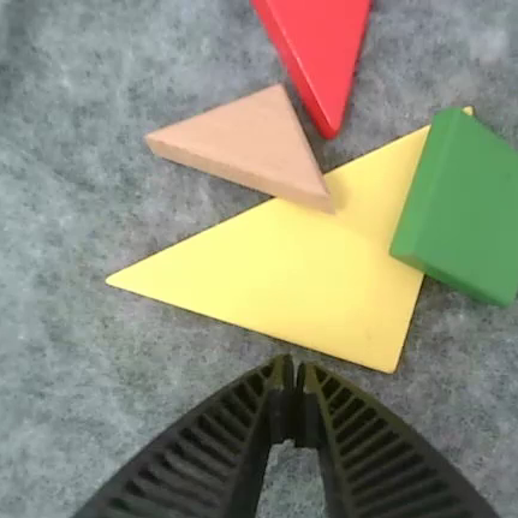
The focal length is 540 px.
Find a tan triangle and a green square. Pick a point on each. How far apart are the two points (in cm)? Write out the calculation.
Tan triangle: pixel (243, 146), depth ~ 12.2 cm
Green square: pixel (469, 207), depth ~ 12.4 cm
Offset in the image plane ~ 5.3 cm
Depth offset = 12.4 - 12.2 = 0.2 cm
Distance = sqrt(offset in the image plane**2 + depth offset**2) = sqrt(5.3**2 + 0.2**2) = 5.3 cm
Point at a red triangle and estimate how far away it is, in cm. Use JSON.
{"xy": [320, 42], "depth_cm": 12.8}
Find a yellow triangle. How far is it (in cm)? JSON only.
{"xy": [290, 272], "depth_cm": 12.7}
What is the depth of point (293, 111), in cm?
12.4
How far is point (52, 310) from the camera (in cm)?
12.7
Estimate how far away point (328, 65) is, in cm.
12.8
